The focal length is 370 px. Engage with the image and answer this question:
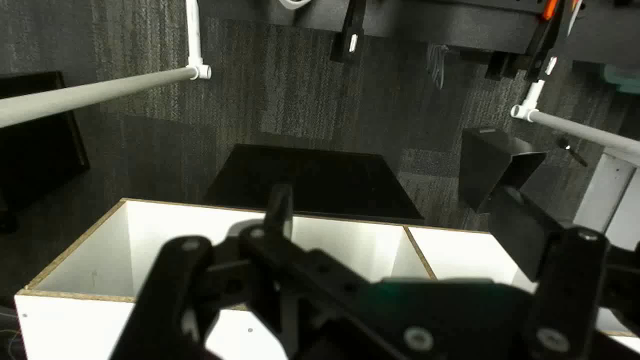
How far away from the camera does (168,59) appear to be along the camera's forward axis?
44.50 inches

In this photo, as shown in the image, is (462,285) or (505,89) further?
(505,89)

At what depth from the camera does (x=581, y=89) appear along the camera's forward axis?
121.0cm

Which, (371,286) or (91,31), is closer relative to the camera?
(371,286)

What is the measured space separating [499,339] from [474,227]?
1.422m

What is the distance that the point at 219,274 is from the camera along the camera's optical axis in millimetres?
108

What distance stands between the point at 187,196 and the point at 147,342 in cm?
130.7

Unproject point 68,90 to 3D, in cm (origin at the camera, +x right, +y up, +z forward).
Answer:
(-39.4, 14.2, 57.2)

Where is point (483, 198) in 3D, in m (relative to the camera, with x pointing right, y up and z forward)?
(0.502, -0.052, 1.134)

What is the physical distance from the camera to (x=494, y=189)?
112.7 centimetres

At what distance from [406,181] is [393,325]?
126.8cm

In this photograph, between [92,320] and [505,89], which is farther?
[505,89]

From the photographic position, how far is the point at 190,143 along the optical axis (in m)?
1.240

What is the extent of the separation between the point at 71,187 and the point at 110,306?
3.298 feet

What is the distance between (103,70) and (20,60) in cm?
24.8

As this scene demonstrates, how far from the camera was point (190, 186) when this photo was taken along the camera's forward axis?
1.293 m

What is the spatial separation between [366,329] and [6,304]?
1.817 metres

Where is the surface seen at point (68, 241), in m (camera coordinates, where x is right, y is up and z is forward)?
(-0.927, -0.218, 1.346)

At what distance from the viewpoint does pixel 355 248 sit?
2.712 feet

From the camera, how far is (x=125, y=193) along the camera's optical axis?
1.296m

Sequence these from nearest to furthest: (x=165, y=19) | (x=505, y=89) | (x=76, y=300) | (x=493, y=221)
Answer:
(x=493, y=221) → (x=76, y=300) → (x=165, y=19) → (x=505, y=89)

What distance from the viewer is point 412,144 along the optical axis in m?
1.256

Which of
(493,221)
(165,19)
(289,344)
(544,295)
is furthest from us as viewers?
(165,19)
